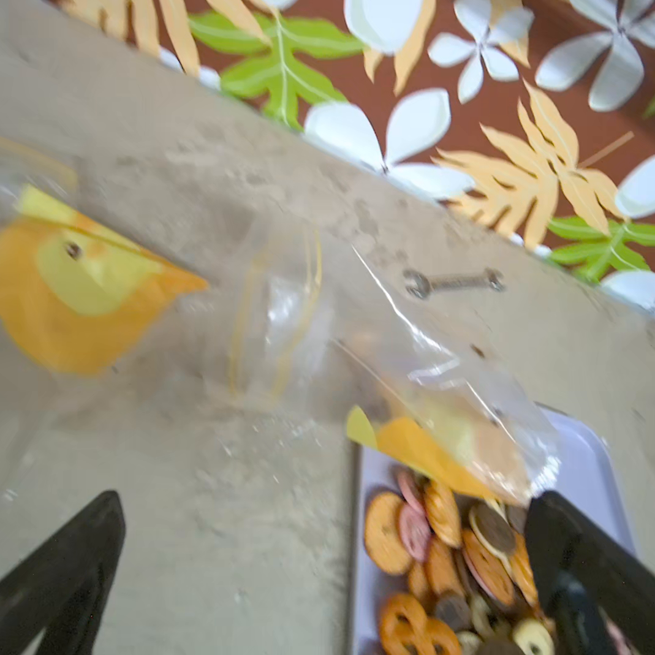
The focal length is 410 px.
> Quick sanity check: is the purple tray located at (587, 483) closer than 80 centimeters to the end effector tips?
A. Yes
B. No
A.
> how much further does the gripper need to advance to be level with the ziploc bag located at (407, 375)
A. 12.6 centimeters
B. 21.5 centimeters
A.
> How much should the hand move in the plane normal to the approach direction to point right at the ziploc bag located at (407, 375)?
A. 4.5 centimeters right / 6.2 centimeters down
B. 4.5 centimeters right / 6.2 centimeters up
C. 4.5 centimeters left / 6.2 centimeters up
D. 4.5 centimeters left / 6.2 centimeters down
A.
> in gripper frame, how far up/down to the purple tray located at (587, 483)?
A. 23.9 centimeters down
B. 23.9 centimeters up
A.
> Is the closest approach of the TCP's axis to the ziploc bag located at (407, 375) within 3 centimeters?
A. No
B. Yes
A.
